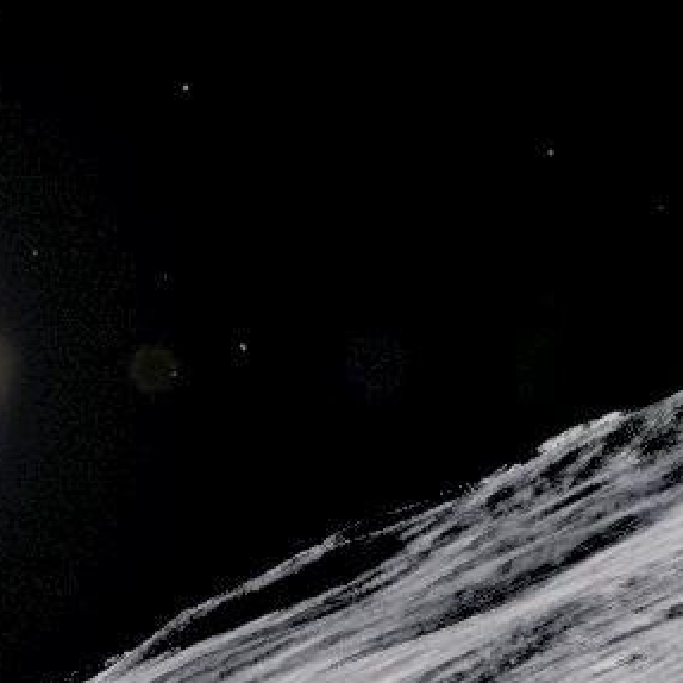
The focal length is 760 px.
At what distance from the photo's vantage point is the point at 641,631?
22.1 m

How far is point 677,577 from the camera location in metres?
28.4

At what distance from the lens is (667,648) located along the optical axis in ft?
62.9

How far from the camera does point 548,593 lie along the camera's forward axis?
4173cm

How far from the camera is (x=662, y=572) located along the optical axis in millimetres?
31086
